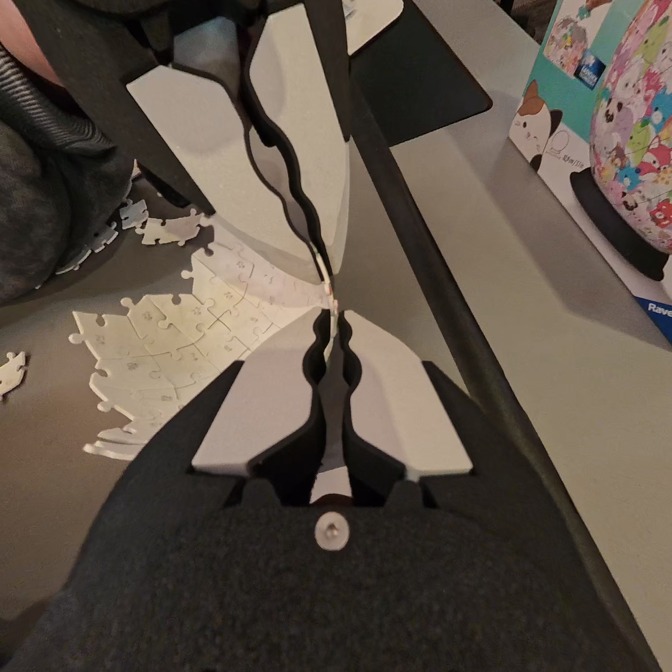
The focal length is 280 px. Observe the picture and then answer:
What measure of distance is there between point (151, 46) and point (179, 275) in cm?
17.7

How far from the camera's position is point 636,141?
0.14 meters

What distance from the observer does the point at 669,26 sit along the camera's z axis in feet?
0.38

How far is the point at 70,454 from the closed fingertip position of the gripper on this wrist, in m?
0.22

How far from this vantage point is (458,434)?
0.07m

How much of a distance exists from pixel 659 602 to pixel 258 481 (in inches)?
7.51

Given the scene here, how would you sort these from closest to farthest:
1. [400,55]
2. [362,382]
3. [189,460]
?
[189,460], [362,382], [400,55]

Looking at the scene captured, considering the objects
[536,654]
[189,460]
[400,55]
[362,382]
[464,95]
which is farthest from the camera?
[400,55]

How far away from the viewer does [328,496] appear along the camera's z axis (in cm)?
16.1

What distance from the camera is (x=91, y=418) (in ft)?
0.68

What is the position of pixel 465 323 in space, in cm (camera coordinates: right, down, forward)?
(8.3, -0.8, 18.1)

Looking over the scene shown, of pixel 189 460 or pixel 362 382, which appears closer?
pixel 189 460

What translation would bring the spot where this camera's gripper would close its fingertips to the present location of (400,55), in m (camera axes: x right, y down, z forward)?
(0.065, -0.270, 0.139)

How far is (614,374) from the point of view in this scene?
0.511ft

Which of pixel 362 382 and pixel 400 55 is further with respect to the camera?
pixel 400 55

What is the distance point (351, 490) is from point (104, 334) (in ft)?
0.53

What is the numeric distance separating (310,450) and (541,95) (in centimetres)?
25.7

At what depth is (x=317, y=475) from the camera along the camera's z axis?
166 millimetres

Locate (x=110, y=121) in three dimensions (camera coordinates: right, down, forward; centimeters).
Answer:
(-7.0, -6.7, 8.7)

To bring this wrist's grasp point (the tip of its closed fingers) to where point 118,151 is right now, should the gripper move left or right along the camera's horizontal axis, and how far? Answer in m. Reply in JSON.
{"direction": "left", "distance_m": 0.166}

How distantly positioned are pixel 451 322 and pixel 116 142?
0.591 ft

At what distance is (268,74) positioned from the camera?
0.10 m

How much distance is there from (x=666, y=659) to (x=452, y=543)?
16.9cm

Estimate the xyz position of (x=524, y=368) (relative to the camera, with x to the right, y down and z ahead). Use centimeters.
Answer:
(11.1, 1.9, 16.6)

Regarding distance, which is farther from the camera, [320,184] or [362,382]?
[320,184]

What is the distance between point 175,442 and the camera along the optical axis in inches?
2.66

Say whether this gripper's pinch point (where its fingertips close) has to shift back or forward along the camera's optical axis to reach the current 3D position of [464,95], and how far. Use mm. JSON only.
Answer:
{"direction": "forward", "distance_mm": 105}
